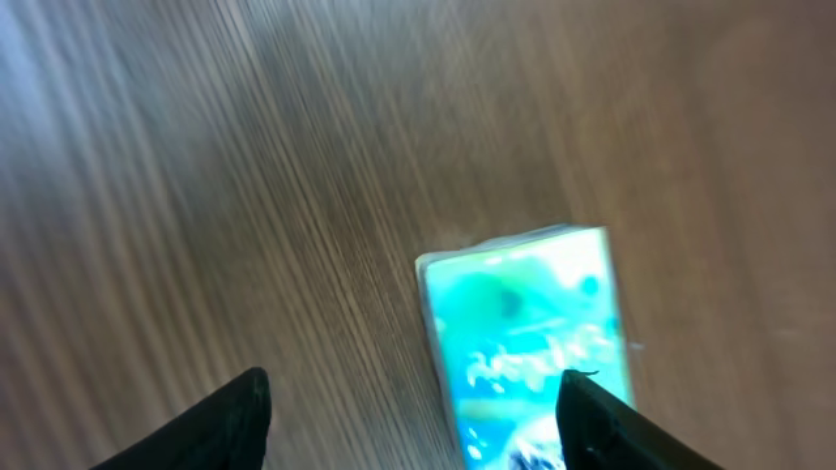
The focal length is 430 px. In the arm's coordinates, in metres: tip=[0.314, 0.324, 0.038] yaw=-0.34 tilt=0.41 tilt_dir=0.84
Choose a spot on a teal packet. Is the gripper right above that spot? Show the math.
Teal packet: at (524, 332)
Where the gripper would land: (391, 334)
Gap right in the image ≈ 0.035 m
Gap up in the image ≈ 0.006 m
Image right, in the arm's axes = (cos(yaw), sin(yaw)) = (cos(-0.34), sin(-0.34)) = (0.943, -0.333)
Image up, in the arm's axes = (-sin(yaw), cos(yaw)) = (0.333, 0.943)
Move = gap right * image right + gap up * image up = 0.035 * (0.943, -0.333) + 0.006 * (0.333, 0.943) = (0.035, -0.006) m
New position = tip + move = (0.314, 0.324) + (0.035, -0.006) = (0.349, 0.318) m
Distance to move = sqrt(0.035^2 + (-0.006)^2) = 0.036 m
Lined up (within 0.02 m)? 0.036 >= 0.02, so no
